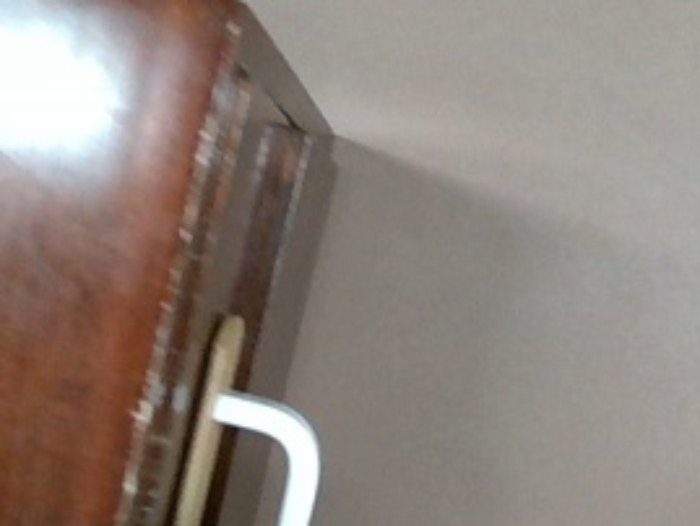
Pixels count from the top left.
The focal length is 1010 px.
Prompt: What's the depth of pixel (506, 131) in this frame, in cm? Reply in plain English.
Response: Pixel (506, 131) lies at roughly 42 centimeters from the camera.

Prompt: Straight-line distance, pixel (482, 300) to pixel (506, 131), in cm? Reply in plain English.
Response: A straight line from pixel (482, 300) to pixel (506, 131) would be 7 centimeters long.

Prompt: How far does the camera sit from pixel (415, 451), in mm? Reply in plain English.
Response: Looking through the camera, pixel (415, 451) is about 425 millimeters away.

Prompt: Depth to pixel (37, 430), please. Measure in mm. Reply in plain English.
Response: Pixel (37, 430) appears at a camera distance of 221 millimeters.

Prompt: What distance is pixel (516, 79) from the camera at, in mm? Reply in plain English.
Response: The camera is separated from pixel (516, 79) by 423 millimeters.

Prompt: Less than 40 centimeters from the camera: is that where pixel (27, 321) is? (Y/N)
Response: Y

